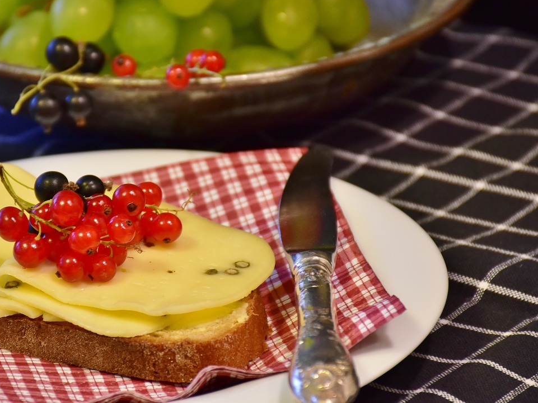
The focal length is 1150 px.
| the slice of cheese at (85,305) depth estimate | 34 cm |
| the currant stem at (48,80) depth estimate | 42 cm |
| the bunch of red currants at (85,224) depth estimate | 35 cm |
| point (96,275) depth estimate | 34 cm |
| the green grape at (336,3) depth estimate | 48 cm |
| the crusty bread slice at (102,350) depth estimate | 35 cm |
